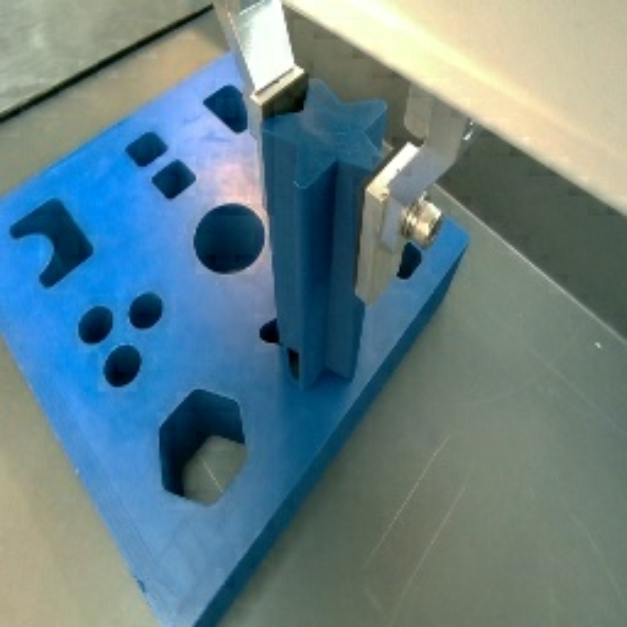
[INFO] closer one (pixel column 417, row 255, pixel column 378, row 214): pixel column 378, row 214
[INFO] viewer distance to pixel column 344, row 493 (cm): 22.3
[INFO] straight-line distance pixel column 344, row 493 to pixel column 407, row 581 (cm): 4.8
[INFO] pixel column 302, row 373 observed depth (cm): 18.5
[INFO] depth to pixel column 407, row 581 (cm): 20.5
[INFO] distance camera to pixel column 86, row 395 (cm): 18.8
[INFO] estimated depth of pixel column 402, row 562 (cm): 20.9
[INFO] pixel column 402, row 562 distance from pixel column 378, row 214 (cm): 16.5
